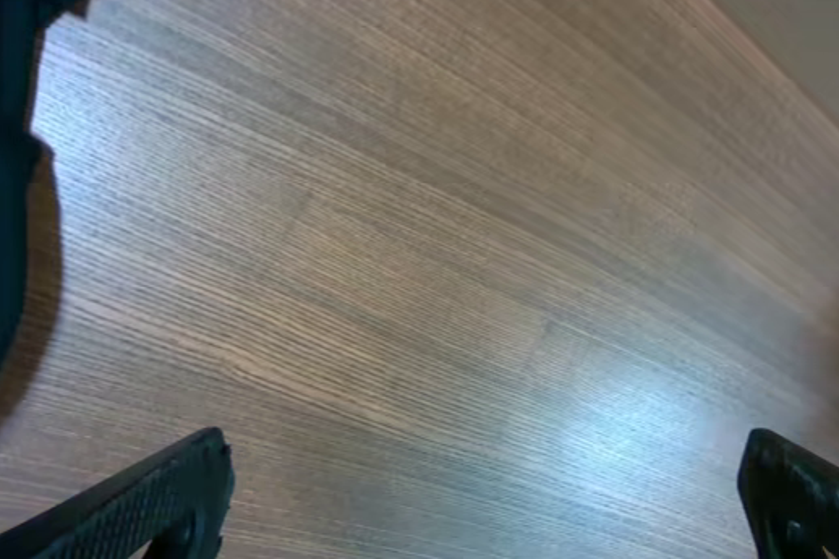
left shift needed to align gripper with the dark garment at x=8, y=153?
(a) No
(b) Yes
(b)

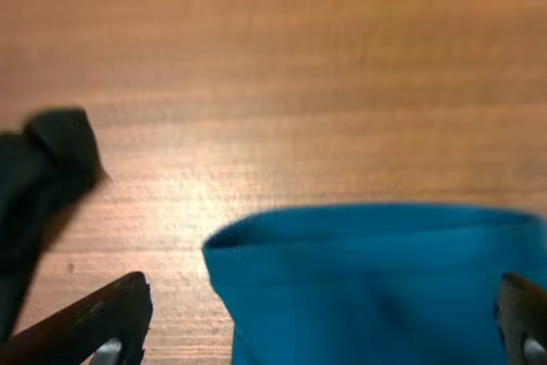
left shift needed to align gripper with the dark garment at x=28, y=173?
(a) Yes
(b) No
(a)

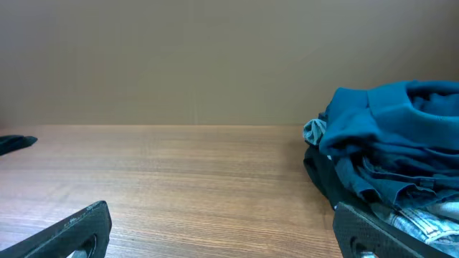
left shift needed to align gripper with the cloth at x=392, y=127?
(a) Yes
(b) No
(b)

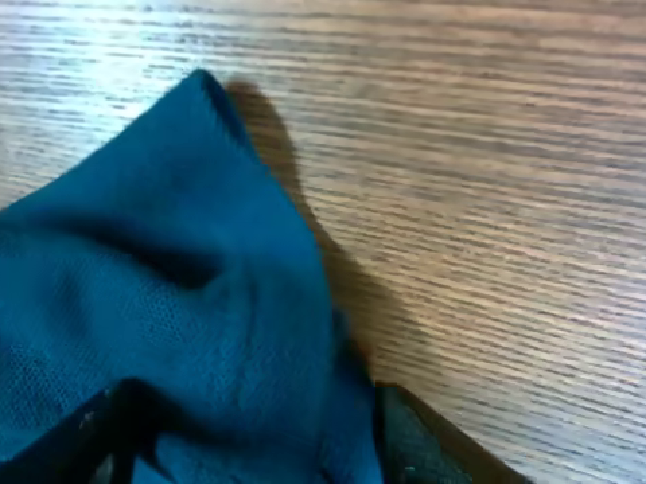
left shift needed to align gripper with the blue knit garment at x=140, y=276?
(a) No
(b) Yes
(b)

